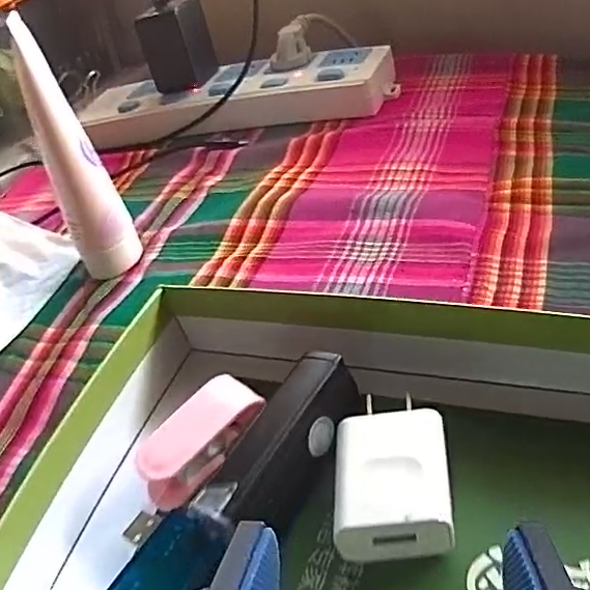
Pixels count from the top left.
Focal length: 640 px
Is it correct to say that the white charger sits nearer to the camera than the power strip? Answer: yes
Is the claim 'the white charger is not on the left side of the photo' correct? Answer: yes
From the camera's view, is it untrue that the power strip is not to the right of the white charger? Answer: no
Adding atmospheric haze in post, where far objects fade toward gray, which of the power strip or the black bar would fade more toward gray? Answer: the power strip
